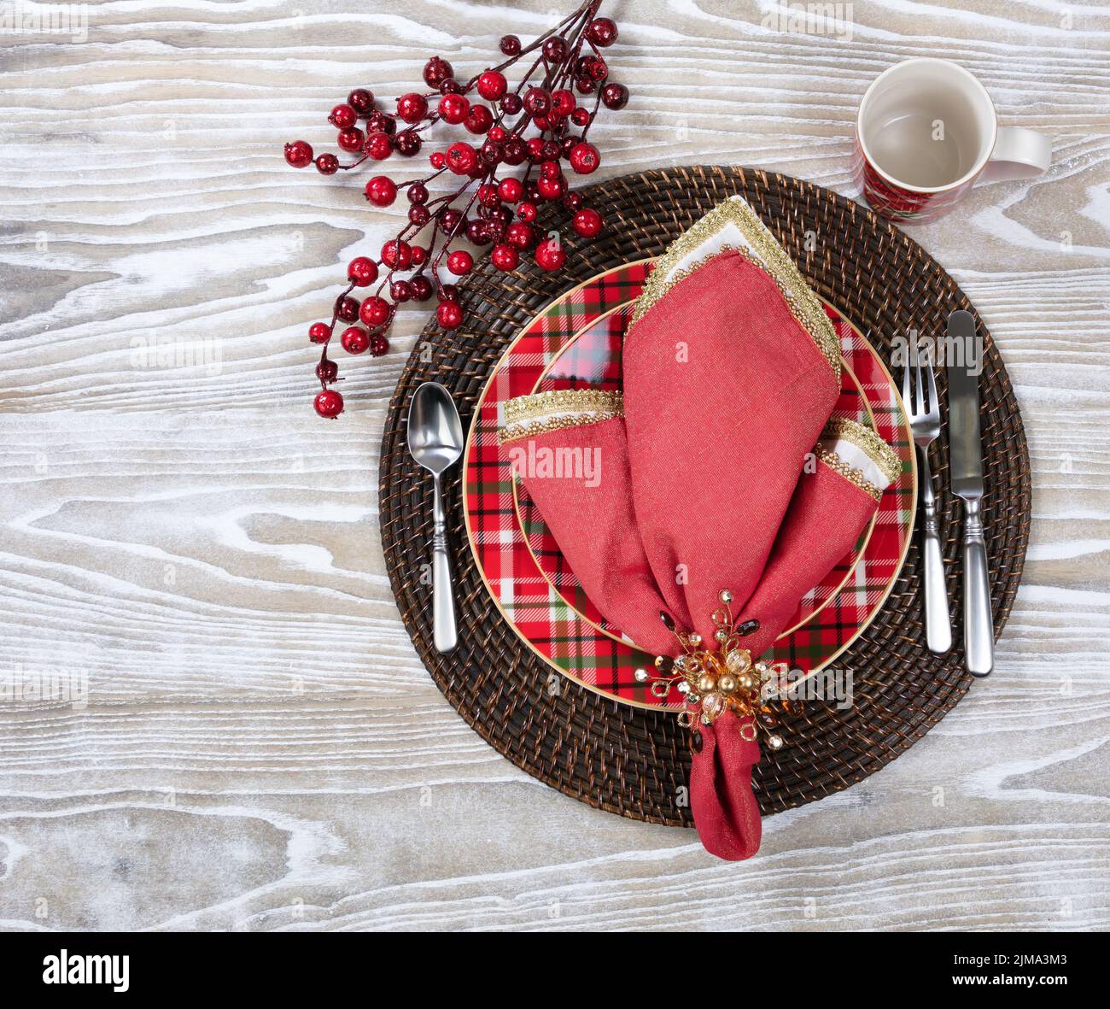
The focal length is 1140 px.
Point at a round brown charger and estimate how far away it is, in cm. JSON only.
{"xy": [876, 660], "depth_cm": 68.5}
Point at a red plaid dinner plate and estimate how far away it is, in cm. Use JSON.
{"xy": [540, 560], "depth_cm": 67.1}
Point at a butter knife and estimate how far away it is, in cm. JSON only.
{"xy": [970, 491], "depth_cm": 68.0}
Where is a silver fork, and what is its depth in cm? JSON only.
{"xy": [929, 502], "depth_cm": 68.1}
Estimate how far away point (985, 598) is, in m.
0.680
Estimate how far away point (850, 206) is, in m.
0.694
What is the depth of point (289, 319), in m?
0.730
